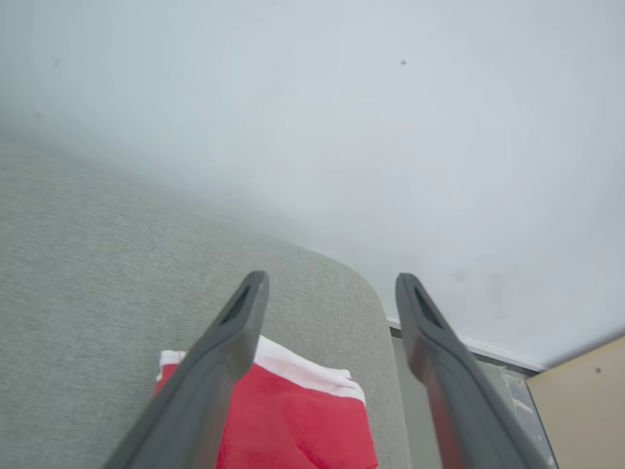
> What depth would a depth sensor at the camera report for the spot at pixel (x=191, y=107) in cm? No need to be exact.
45 cm
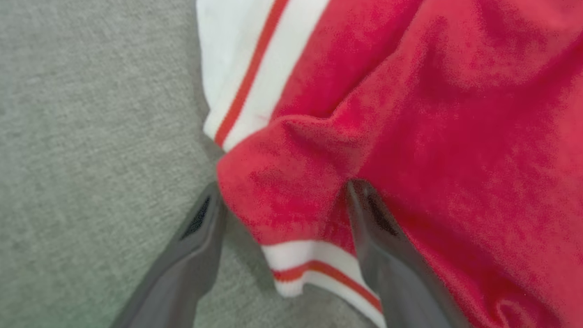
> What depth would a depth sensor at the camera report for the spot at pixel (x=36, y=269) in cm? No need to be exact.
8 cm
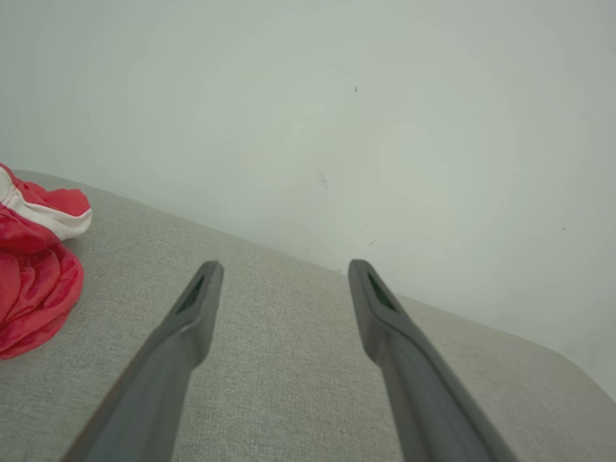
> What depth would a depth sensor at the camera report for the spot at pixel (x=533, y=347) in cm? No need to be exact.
58 cm
